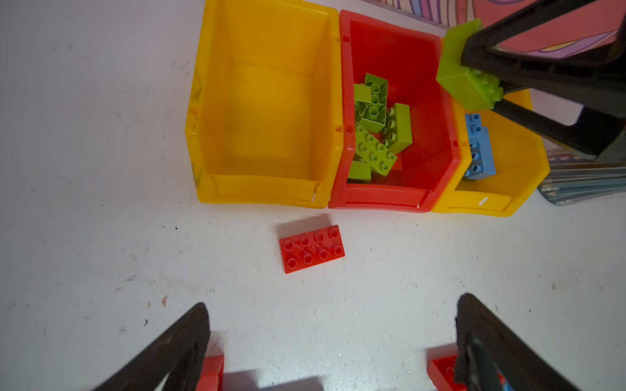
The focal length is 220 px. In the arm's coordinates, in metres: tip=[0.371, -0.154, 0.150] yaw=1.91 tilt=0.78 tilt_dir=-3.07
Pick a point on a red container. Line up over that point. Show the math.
Red container: at (379, 199)
Spot straight below the gripper: (277, 284)
Error right in the image ≈ 0.098 m
Error up in the image ≈ 0.079 m
Image right, in the arm's axes = (cos(yaw), sin(yaw)) = (cos(1.91), sin(1.91)) = (-0.333, 0.943)
Image up, in the arm's axes = (-sin(yaw), cos(yaw)) = (-0.943, -0.333)
Move = error right · image right + error up · image up = 0.098 · (-0.333, 0.943) + 0.079 · (-0.943, -0.333) = (-0.107, 0.066) m
Goal = tip + move = (0.371, -0.154) + (-0.107, 0.066) = (0.264, -0.088) m
Length of the move = √((-0.107)² + 0.066²) = 0.126 m
Lined up before moving (within 0.02 m)? 0.126 ≥ 0.02, so no
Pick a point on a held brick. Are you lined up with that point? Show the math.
Held brick: at (464, 77)
Spot straight below the gripper: (277, 284)
Error right in the image ≈ 0.112 m
Error up in the image ≈ 0.141 m
Image right, in the arm's axes = (cos(yaw), sin(yaw)) = (cos(1.91), sin(1.91)) = (-0.333, 0.943)
Image up, in the arm's axes = (-sin(yaw), cos(yaw)) = (-0.943, -0.333)
Move = error right · image right + error up · image up = 0.112 · (-0.333, 0.943) + 0.141 · (-0.943, -0.333) = (-0.170, 0.059) m
Goal = tip + move = (0.371, -0.154) + (-0.170, 0.059) = (0.201, -0.095) m
Length of the move = √((-0.170)² + 0.059²) = 0.180 m
Lined up (within 0.02 m)? 0.180 ≥ 0.02, so no
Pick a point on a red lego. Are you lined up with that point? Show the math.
Red lego: at (311, 248)
Spot straight below the gripper: (277, 284)
Error right in the image ≈ 0.031 m
Error up in the image ≈ 0.033 m
Image right, in the arm's axes = (cos(yaw), sin(yaw)) = (cos(1.91), sin(1.91)) = (-0.333, 0.943)
Image up, in the arm's axes = (-sin(yaw), cos(yaw)) = (-0.943, -0.333)
Move = error right · image right + error up · image up = 0.031 · (-0.333, 0.943) + 0.033 · (-0.943, -0.333) = (-0.041, 0.018) m
Goal = tip + move = (0.371, -0.154) + (-0.041, 0.018) = (0.330, -0.136) m
Length of the move = √((-0.041)² + 0.018²) = 0.045 m
Lined up (within 0.02 m)? 0.045 ≥ 0.02, so no
